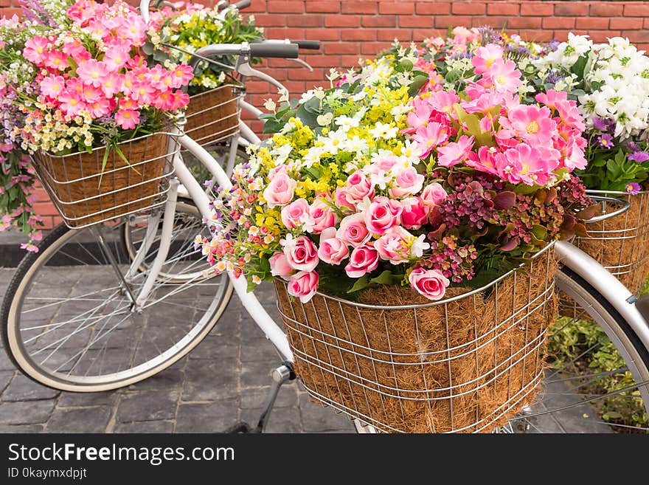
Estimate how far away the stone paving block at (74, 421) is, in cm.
294.1
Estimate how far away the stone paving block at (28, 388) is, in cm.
317.0
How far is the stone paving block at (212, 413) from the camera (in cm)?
296.1
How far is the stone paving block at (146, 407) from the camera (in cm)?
305.1
